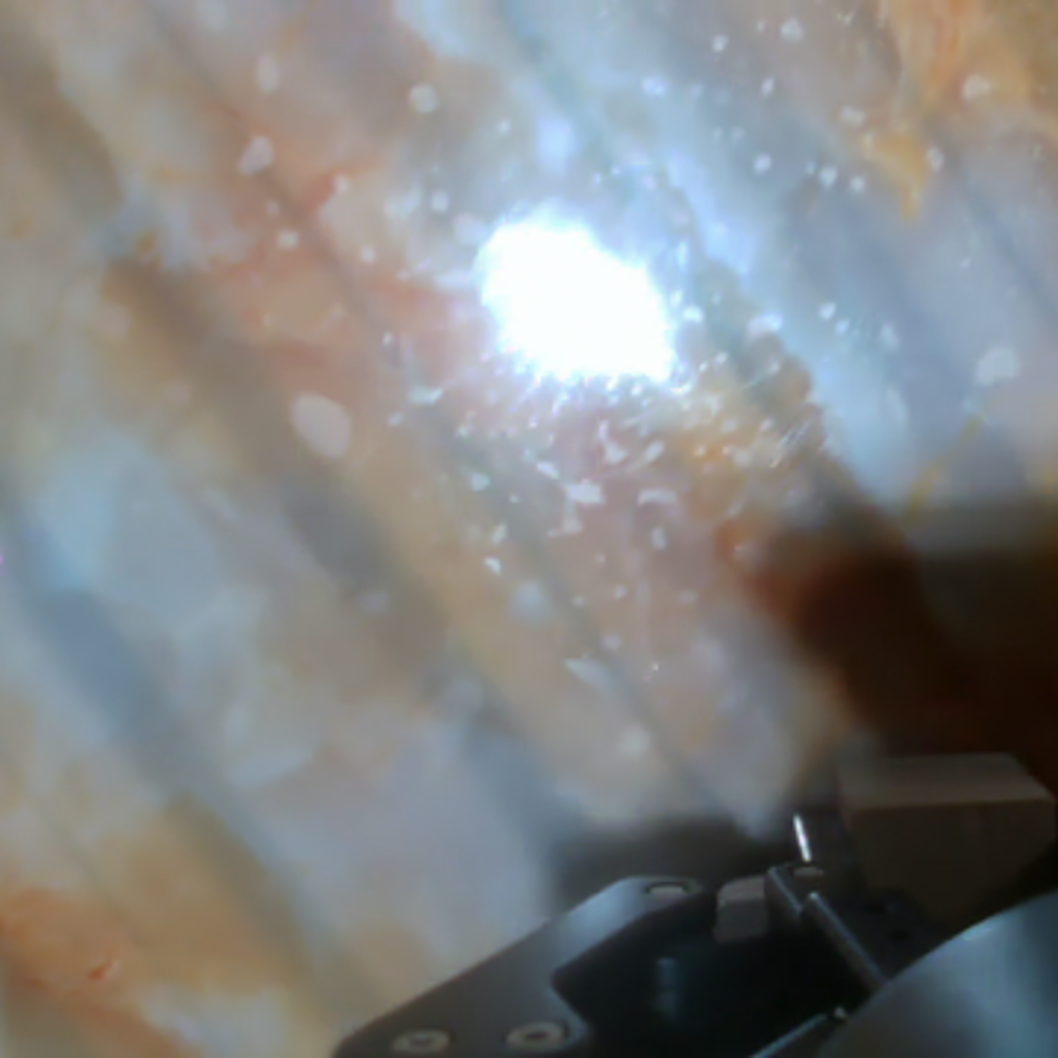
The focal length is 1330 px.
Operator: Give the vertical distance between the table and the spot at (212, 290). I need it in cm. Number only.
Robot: 0.0
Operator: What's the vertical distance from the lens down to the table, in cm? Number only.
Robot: 21.4
